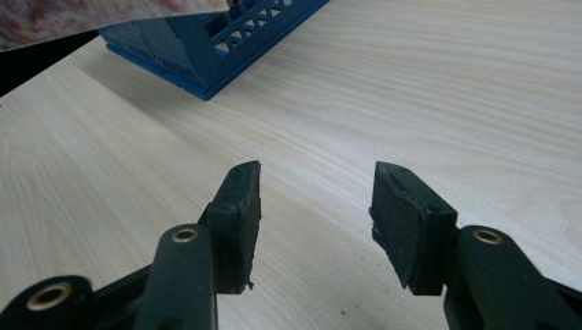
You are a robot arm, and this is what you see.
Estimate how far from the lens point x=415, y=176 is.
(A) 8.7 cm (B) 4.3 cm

(A)

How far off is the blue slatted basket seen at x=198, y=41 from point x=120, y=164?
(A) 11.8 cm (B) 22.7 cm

(A)

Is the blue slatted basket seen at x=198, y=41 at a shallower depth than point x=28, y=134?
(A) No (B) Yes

(B)

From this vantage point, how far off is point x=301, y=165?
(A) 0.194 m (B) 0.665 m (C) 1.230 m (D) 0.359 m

(A)

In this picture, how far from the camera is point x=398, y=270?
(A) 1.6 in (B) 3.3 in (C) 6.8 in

(B)

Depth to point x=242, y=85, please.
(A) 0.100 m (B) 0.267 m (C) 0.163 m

(B)

